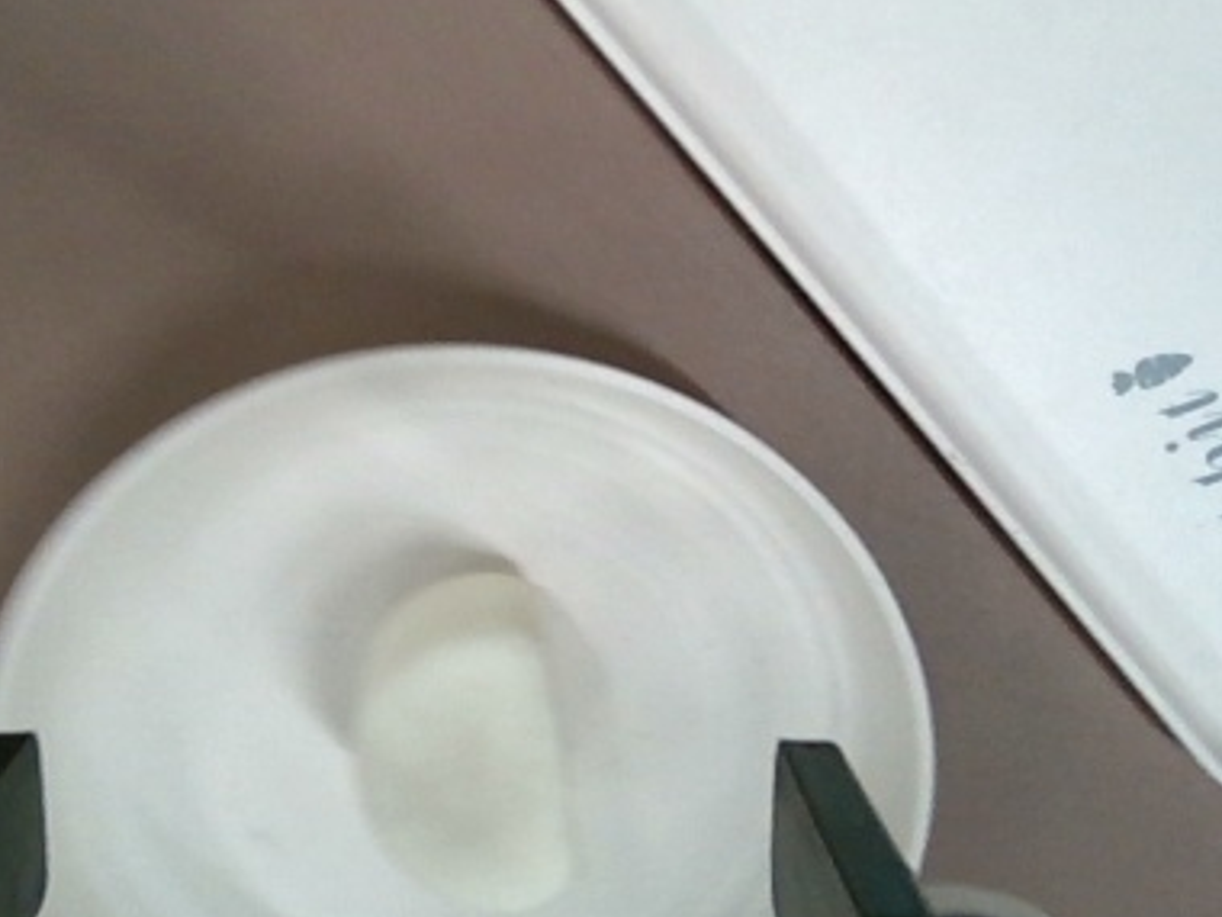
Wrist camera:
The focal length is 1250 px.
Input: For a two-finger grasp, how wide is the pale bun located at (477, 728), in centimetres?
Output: A gripper closing on the pale bun located at (477, 728) needs an opening of about 3.8 centimetres.
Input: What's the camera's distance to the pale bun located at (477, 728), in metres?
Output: Relative to the camera, the pale bun located at (477, 728) sits at a depth of 0.226 metres.
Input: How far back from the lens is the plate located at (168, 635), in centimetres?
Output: From where the picture was taken, the plate located at (168, 635) is about 25.8 centimetres away.
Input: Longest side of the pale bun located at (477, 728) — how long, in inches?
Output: The overall length of the pale bun located at (477, 728) works out to 2.5 inches.
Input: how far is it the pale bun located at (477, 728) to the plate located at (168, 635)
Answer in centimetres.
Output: A string stretched from the pale bun located at (477, 728) to the plate located at (168, 635) would measure 7.3 centimetres.
